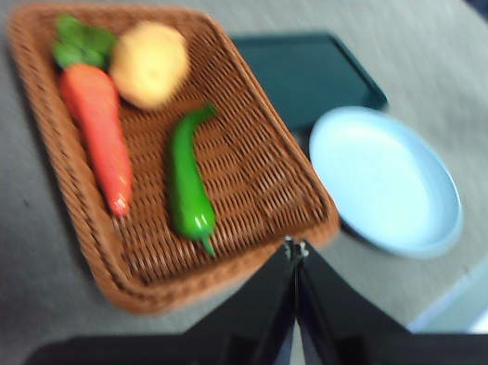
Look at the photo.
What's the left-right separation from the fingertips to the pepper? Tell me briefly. Estimate: 0.085 m to the left.
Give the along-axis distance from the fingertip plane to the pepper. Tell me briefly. 0.196 m forward.
